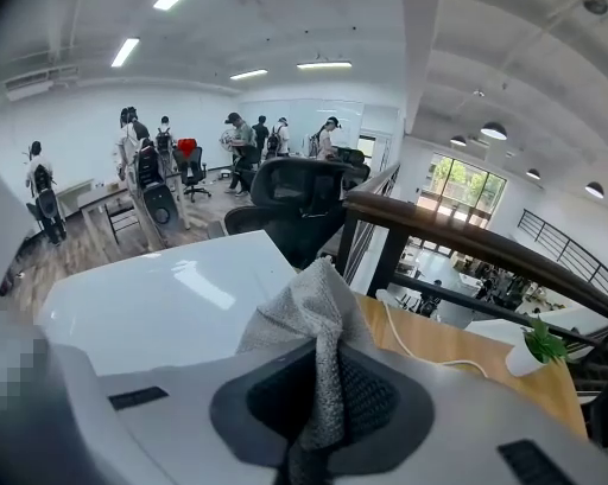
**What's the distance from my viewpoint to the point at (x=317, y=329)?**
Around 0.099 m.

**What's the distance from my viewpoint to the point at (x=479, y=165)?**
Around 3.823 m.

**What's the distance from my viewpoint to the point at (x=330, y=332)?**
Around 0.096 m.

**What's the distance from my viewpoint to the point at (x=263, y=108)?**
Around 4.669 m.

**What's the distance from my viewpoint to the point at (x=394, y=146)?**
Around 4.107 m.

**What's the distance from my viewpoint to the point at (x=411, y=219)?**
Around 0.439 m.

